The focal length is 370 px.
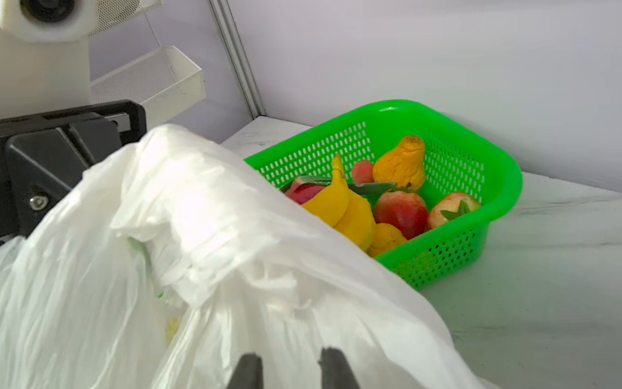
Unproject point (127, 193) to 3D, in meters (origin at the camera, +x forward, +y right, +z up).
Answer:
(0.111, -0.058, 0.000)

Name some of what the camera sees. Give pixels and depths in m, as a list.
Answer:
- green basket [500, 183]: 0.358 m

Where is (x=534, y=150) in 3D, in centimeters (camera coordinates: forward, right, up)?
(48.3, 28.3, 5.5)

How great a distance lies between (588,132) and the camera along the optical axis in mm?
429

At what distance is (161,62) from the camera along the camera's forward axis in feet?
2.24

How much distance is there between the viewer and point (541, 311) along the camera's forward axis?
1.156 feet

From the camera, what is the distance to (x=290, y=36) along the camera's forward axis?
0.68 metres

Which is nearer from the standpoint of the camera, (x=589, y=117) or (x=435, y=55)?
(x=589, y=117)

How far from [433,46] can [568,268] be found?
11.50 inches

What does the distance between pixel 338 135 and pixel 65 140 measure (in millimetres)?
406

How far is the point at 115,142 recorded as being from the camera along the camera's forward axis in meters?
0.17

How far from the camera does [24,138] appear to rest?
0.475 ft

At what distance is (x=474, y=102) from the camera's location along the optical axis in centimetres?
50.2

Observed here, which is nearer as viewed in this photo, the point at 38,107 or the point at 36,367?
the point at 36,367

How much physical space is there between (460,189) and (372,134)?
0.490ft

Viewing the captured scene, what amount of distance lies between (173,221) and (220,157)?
0.071ft

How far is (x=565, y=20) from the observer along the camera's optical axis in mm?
382
